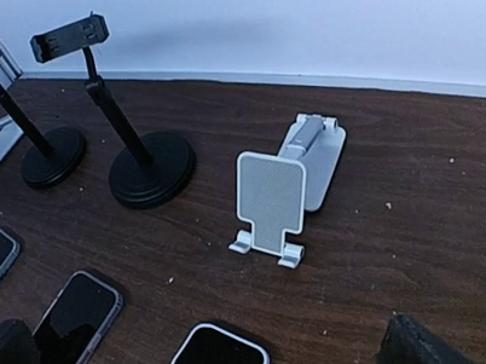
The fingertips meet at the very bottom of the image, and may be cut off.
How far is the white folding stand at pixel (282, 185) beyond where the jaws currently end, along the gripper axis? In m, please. 0.234
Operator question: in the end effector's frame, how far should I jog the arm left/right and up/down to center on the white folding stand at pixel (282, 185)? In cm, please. right: 6.7 / down: 9.6
